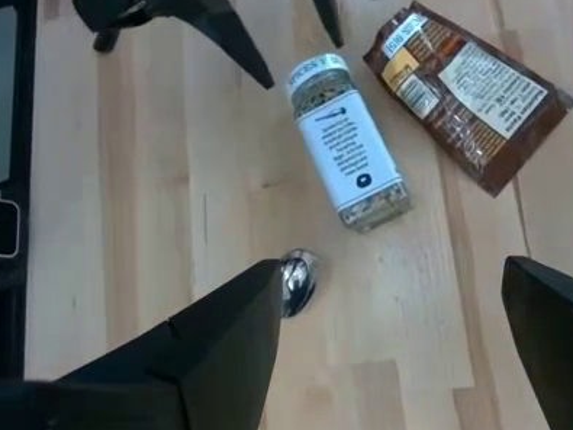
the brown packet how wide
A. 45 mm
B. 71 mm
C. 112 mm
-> B
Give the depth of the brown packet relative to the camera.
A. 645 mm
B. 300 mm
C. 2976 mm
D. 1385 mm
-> B
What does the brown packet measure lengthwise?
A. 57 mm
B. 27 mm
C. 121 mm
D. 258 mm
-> C
